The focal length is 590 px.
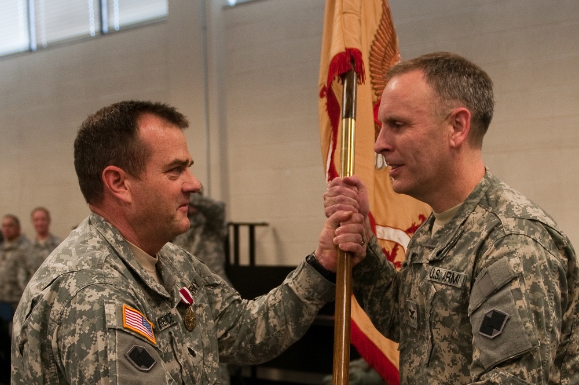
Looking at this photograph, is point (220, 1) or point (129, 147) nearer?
point (129, 147)

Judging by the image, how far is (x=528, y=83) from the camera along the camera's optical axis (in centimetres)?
433

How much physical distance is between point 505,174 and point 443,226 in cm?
307

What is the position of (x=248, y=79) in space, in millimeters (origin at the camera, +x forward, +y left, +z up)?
(5684, 396, 1093)

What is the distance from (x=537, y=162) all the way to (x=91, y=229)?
3.61 meters

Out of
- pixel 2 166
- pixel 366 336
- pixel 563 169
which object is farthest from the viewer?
pixel 2 166

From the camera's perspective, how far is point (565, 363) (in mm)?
1439

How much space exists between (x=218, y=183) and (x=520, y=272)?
15.0 feet

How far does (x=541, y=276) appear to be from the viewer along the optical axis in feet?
4.25

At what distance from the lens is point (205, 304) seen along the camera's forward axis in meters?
1.77

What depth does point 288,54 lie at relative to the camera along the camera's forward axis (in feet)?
17.9

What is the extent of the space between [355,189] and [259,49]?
408 centimetres

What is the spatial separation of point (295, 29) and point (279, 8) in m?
0.28

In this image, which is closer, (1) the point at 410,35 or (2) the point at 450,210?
(2) the point at 450,210

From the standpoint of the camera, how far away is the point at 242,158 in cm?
570

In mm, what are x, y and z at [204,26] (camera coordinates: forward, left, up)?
(5754, 839, 1631)

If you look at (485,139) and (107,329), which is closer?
(107,329)

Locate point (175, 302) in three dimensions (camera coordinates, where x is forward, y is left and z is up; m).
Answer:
(1.60, 0.31, -0.30)

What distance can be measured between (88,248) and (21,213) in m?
6.24

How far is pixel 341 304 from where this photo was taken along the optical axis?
168cm

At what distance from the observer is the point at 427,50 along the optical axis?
469cm

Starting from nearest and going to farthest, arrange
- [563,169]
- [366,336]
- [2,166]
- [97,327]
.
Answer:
[97,327], [366,336], [563,169], [2,166]

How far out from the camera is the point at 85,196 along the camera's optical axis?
64.4 inches
